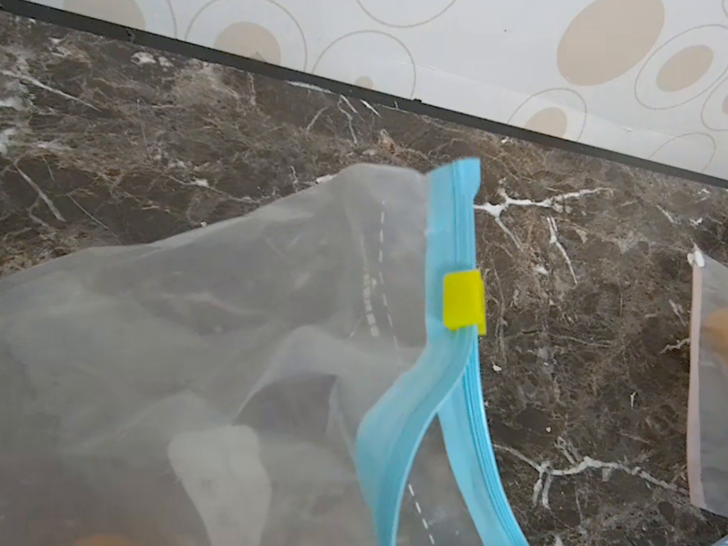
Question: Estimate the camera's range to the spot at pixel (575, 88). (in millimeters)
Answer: 591 mm.

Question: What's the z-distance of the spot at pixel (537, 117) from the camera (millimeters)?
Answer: 619 mm.

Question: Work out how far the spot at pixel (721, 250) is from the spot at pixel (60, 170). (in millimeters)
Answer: 664 mm.

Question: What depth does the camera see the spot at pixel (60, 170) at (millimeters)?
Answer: 357 mm.

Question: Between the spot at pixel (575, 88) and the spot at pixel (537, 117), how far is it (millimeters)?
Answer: 48 mm.

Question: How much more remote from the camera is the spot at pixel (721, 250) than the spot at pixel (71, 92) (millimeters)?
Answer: 236 mm.

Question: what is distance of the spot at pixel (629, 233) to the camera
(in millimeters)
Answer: 567 mm.

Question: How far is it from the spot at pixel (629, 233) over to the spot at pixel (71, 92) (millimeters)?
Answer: 514 mm.

